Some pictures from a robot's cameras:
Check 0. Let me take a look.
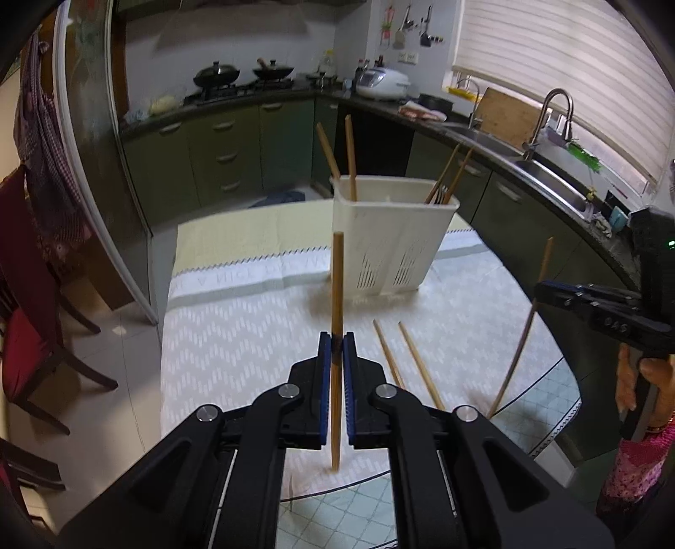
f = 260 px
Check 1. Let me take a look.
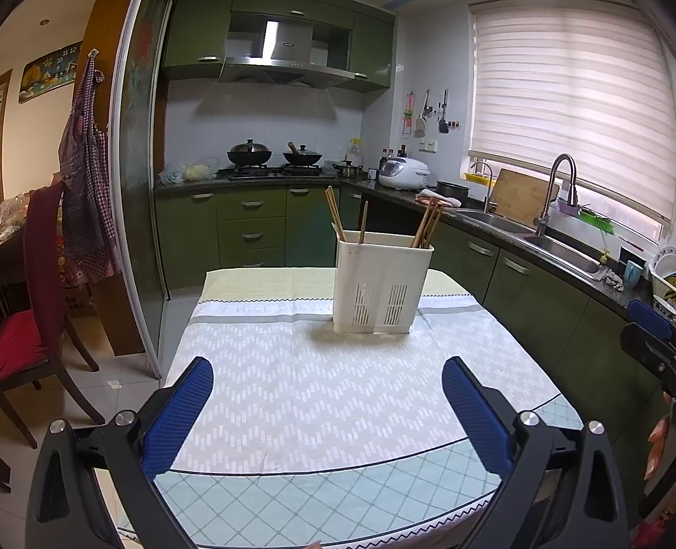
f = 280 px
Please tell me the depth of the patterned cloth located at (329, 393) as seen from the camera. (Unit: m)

0.336 meters from the camera.

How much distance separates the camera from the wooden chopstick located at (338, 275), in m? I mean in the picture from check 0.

Roughly 0.125 meters.

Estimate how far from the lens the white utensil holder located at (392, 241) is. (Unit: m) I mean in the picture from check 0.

It's roughly 0.297 meters from the lens.

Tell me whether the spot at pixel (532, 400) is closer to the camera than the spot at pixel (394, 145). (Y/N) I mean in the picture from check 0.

Y

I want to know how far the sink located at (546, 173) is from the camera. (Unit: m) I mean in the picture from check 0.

Maybe 0.818 meters.

